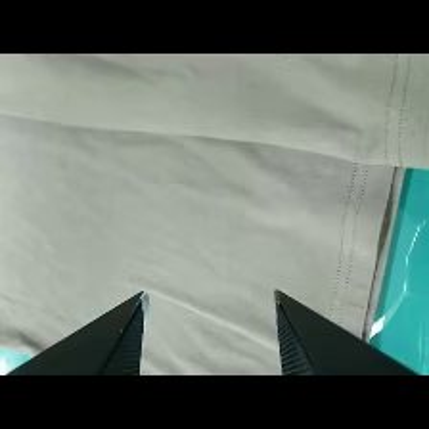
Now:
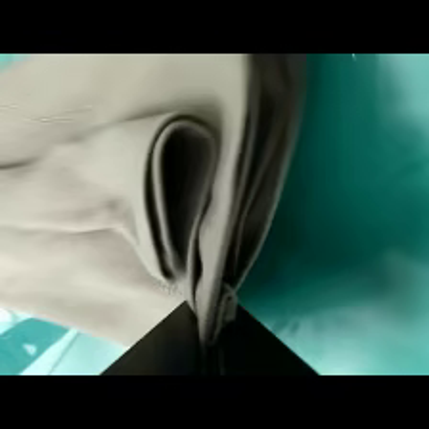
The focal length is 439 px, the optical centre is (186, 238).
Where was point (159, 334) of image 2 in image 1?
on the gripper
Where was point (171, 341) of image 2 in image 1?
on the gripper
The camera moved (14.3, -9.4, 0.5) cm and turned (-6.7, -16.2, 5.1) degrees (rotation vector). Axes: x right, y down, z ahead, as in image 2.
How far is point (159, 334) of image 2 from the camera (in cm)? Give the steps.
In image 1: it moves with the camera, so can't triangulate
Estimated depth ≈ 12.7 cm
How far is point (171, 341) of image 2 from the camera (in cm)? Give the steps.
In image 1: it moves with the camera, so can't triangulate
Estimated depth ≈ 12.2 cm
